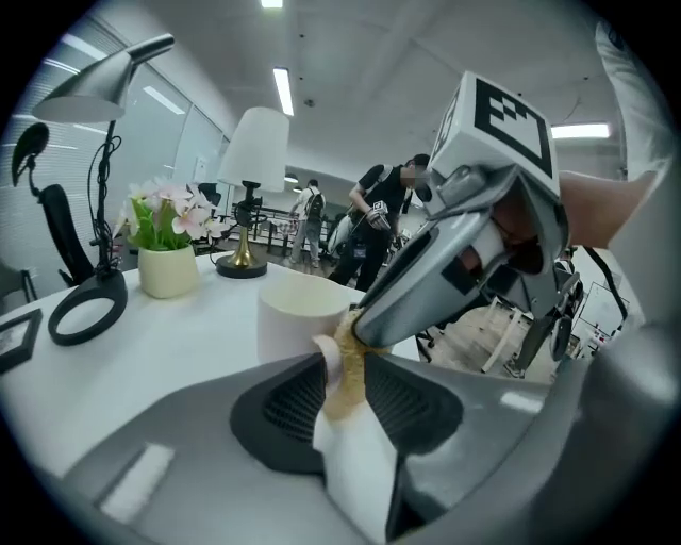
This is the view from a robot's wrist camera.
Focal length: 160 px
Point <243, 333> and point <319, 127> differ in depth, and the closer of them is point <243, 333>.
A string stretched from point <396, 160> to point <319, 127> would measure 2.0m.
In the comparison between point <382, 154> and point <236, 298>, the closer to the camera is point <236, 298>.
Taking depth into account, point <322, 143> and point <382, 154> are 1.4m apart.
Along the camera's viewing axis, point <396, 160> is 3.3m out.
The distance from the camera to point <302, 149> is 3.1m.
